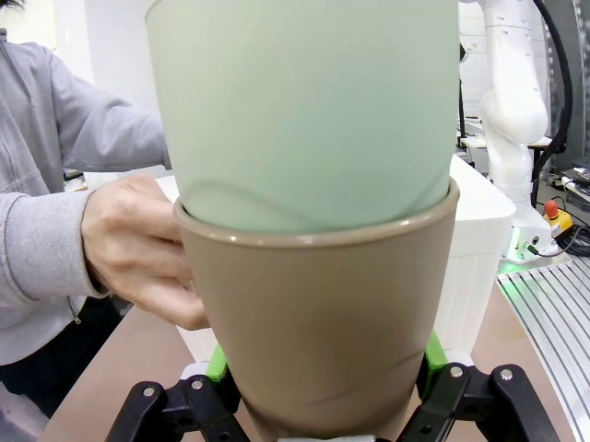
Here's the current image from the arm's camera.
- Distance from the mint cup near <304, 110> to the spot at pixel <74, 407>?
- About 474 mm.
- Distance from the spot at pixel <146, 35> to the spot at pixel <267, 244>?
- About 2592 mm.
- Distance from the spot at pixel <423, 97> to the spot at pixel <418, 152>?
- About 12 mm.
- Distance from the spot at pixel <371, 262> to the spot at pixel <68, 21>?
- About 2220 mm.
